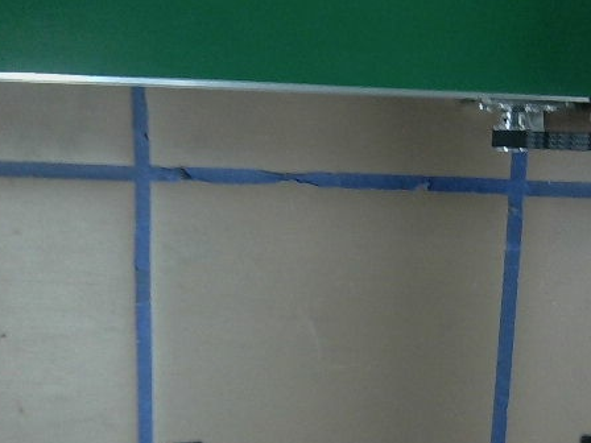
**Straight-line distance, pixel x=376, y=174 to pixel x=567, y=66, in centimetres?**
13.3 centimetres

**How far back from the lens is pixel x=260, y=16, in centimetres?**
31.2 centimetres

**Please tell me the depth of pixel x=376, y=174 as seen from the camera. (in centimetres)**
39.1 centimetres

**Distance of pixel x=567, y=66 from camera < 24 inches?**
yes

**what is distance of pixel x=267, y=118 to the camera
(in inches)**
15.5 inches

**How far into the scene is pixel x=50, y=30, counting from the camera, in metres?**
0.322 metres

